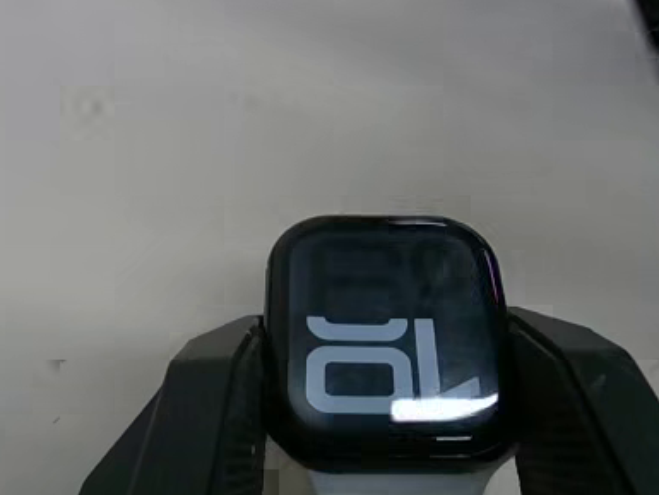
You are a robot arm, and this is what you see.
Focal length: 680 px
Query: depth from camera for the surface at [254, 490]
Report lengths in cm.
Result: I'd estimate 8.0 cm.
Query: The surface at [584, 355] is how far from the camera (cm)?
Result: About 7.7 cm from the camera.
Query: What distance is the surface at [223, 336] from the camera at (cm)?
Result: 9.0 cm or so.
Query: What's the camera's distance to the surface at [562, 384] (cm)?
Result: The depth is 7.4 cm.
Query: Where along the depth axis is the surface at [185, 379], counting from the camera (cm)?
Result: I'd estimate 7.5 cm.
